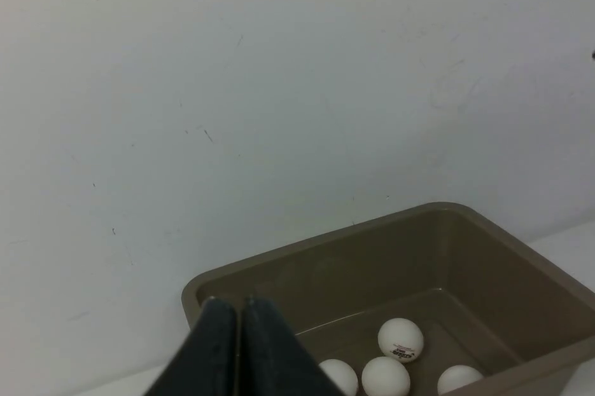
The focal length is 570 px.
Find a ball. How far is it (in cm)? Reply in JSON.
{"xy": [385, 378], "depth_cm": 47.1}
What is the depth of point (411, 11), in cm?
50.4
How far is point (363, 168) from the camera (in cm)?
56.1
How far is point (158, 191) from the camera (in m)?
0.506
